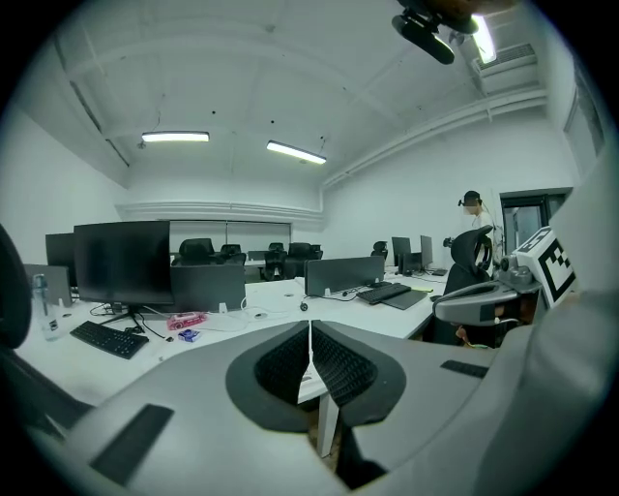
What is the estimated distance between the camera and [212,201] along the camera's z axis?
2789 mm

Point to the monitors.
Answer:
[122, 262]

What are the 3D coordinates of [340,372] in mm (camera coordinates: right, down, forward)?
(18, 70, 68)

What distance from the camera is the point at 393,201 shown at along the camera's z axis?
249.5 centimetres

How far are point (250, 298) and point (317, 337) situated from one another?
954mm

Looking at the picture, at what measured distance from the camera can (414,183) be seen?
2.117 m

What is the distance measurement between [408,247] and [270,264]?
266.9 centimetres

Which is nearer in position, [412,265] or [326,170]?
[412,265]

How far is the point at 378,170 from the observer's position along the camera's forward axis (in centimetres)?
273.2

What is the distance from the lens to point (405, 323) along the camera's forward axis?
551 mm

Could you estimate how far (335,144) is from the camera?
2906mm

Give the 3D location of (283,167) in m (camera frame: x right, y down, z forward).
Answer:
(-0.691, -2.267, 3.661)

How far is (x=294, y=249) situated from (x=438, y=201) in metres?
2.354

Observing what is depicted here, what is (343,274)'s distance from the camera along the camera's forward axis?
1.048 metres

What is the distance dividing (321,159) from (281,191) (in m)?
1.422

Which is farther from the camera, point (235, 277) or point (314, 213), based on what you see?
point (314, 213)

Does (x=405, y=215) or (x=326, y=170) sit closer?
(x=405, y=215)

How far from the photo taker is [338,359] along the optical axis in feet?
0.234
